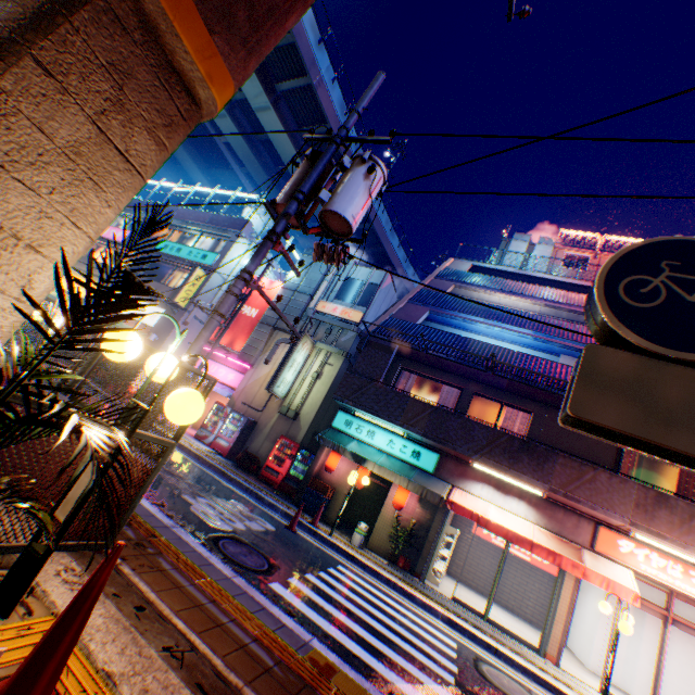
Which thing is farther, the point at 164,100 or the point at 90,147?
the point at 164,100

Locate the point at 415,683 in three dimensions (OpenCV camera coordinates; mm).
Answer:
(1012, 5014, 5184)

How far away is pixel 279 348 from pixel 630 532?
1600 centimetres

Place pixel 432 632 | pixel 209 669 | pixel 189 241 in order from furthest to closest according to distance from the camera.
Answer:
pixel 189 241 → pixel 432 632 → pixel 209 669

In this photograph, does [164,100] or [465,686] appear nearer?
[164,100]

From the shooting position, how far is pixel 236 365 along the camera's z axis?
2038 cm

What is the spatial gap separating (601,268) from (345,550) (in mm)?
11168

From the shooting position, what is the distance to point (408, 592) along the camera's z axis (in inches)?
376

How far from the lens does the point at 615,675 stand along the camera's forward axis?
1124 centimetres

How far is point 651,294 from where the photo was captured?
1.30 metres

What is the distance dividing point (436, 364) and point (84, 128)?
42.3ft

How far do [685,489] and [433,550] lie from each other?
8022 mm

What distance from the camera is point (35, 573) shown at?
7.83 ft

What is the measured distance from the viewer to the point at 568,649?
1330cm

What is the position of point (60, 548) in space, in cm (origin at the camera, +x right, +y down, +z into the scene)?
(-257, 180, 311)

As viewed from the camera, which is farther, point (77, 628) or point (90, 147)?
point (90, 147)

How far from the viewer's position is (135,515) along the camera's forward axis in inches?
207

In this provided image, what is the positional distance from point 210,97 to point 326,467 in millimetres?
12457

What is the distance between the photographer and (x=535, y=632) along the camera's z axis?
43.8 feet

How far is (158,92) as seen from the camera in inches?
132

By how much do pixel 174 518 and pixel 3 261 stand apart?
549 cm

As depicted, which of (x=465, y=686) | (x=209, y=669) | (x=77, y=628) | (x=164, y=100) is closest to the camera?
(x=77, y=628)

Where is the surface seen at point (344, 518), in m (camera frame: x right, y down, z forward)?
(-0.13, 8.01, 16.27)
